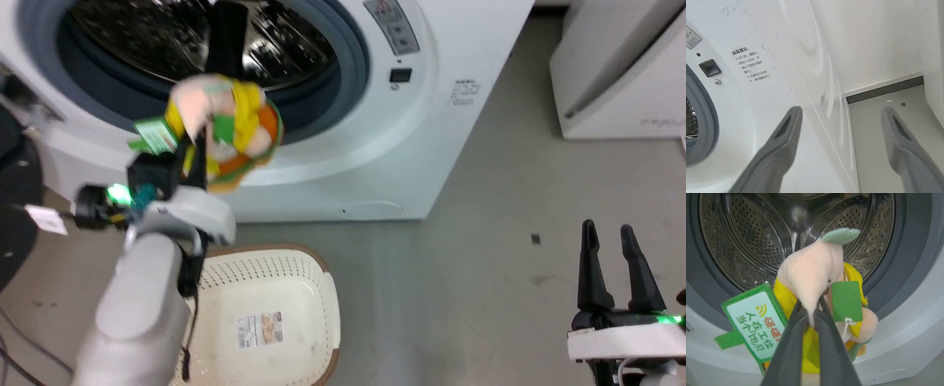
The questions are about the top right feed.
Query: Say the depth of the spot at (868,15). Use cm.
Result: about 69.6 centimetres
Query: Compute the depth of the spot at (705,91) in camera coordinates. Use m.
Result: about 0.324 metres
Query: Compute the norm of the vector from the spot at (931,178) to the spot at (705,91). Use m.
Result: about 0.332 metres
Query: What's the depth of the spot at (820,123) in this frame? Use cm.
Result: about 37.1 centimetres
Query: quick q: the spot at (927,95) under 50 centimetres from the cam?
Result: nope
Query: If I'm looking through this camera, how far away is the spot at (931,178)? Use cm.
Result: about 6.6 centimetres
